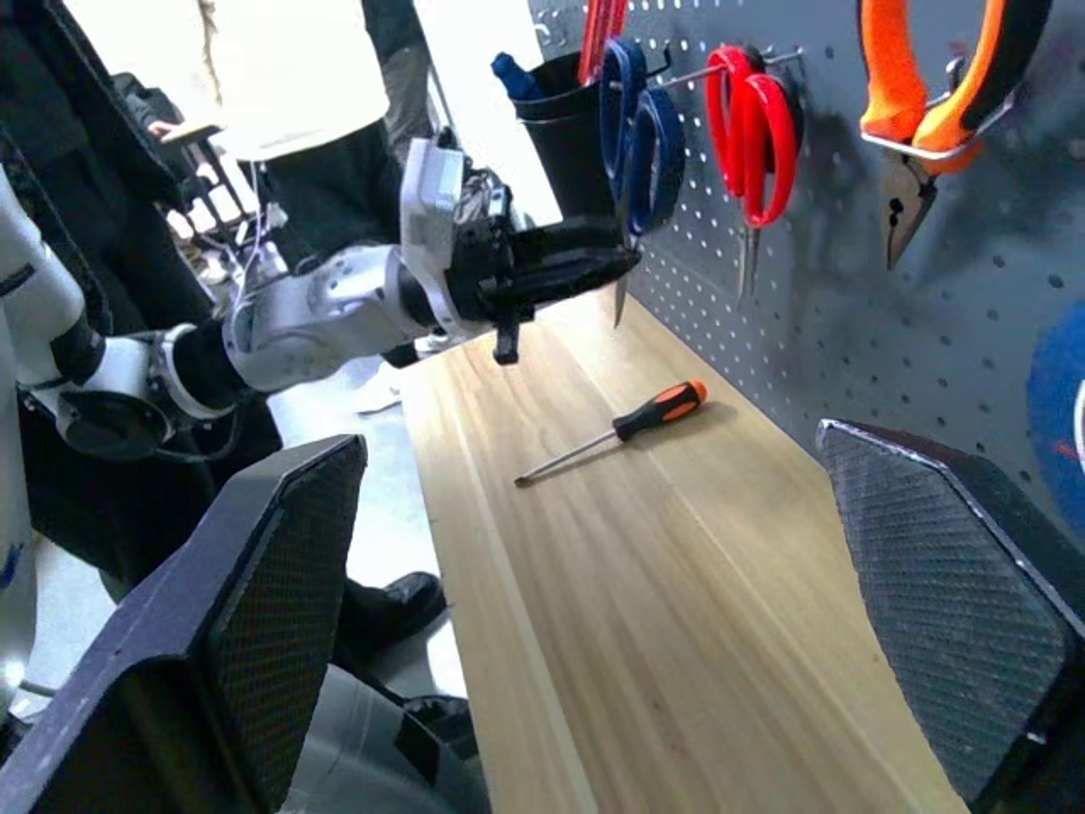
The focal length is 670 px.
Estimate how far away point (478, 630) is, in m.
0.451
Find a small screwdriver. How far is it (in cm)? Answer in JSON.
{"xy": [675, 402], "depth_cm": 56.5}
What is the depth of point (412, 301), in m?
0.404
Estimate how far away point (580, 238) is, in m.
0.404
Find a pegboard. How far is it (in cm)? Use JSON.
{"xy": [918, 348], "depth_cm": 33.1}
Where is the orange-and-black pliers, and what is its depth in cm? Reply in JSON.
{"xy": [899, 117], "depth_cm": 22.9}
